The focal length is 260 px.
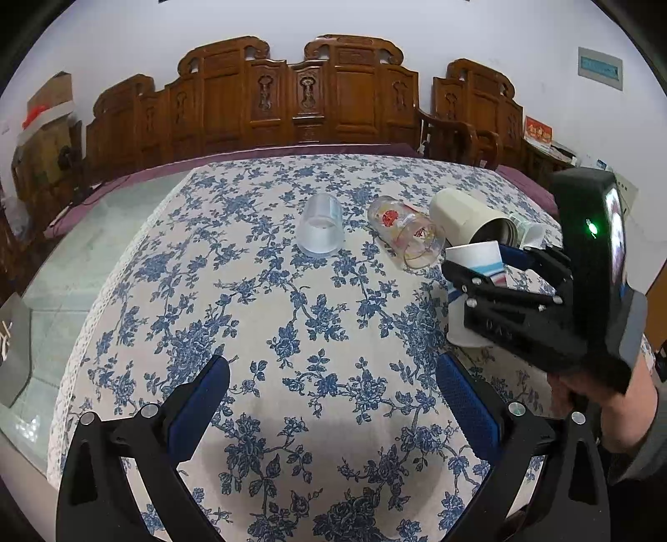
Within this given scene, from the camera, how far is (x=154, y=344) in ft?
0.72

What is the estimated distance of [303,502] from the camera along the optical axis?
13.3 cm

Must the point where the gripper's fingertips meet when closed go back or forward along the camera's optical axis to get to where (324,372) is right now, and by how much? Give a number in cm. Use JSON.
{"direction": "forward", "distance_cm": 8.4}

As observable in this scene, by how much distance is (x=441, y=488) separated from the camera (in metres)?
0.14

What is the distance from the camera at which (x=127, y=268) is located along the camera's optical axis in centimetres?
30.3

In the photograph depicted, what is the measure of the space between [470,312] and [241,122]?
1.39 metres

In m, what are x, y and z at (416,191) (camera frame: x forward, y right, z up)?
(0.504, 0.178, 0.197)

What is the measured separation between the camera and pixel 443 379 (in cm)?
10.3

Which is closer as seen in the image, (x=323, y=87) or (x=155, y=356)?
(x=155, y=356)

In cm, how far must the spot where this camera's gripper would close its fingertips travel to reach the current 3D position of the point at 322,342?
10.9

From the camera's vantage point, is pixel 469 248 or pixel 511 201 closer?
pixel 469 248

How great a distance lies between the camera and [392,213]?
31.4 cm

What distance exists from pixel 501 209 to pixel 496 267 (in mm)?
413

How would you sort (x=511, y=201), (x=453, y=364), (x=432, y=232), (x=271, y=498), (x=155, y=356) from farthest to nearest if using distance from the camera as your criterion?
(x=511, y=201) → (x=432, y=232) → (x=155, y=356) → (x=271, y=498) → (x=453, y=364)

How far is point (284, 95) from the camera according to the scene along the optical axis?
104.2 centimetres

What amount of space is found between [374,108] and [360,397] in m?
1.39

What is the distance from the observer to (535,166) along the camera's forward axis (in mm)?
1115

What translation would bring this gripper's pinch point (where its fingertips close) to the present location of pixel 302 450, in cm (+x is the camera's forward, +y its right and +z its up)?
(3.3, -2.3, -9.2)

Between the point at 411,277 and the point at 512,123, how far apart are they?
1.71 metres

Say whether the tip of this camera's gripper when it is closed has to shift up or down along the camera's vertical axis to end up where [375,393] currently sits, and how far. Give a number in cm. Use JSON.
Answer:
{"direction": "down", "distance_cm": 5.8}

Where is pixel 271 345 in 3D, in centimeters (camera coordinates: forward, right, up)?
(23.2, -5.8, -5.9)

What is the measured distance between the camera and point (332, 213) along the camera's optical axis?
30.8cm

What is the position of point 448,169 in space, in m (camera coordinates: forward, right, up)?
(0.648, 0.341, 0.335)

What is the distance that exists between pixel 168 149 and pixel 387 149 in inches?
47.57

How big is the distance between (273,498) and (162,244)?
385 millimetres

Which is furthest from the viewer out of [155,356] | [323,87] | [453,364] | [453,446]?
[323,87]

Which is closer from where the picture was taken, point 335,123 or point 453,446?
point 453,446
